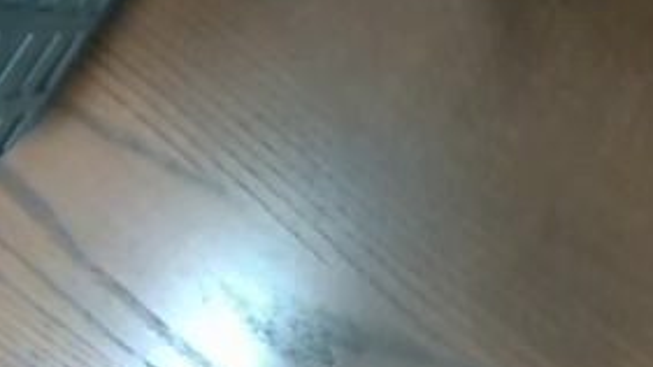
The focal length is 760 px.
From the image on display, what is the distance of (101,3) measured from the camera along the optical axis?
0.31m

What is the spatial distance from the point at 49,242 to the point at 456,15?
8.15 inches

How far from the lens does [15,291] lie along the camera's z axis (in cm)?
35.4

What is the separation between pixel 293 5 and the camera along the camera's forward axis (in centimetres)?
32.3

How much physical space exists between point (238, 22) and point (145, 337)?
0.15 m

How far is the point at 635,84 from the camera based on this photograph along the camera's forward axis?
12.16 inches

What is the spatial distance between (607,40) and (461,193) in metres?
0.09

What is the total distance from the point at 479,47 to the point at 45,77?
17.9cm

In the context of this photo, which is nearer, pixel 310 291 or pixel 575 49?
pixel 575 49

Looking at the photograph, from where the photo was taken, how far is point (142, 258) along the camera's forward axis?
1.130 ft

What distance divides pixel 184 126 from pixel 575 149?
169mm

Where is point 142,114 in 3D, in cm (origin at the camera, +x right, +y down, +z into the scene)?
(-8.0, -3.0, 33.7)

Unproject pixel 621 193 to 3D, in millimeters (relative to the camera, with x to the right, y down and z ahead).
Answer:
(126, 4, 315)

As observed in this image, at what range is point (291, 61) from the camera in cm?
32.6

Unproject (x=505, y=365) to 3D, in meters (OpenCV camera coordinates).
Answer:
(0.079, 0.080, 0.329)

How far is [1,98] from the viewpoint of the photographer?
0.912 ft

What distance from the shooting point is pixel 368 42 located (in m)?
0.32

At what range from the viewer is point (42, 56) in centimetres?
29.0

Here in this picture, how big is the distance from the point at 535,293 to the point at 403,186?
2.92 inches
